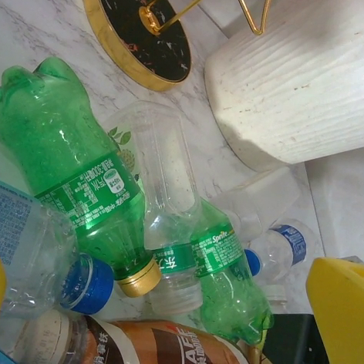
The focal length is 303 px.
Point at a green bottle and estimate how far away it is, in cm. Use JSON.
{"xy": [72, 176], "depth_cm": 17.0}
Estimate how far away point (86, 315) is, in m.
0.179
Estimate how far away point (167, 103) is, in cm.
35.8
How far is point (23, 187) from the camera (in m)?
0.202
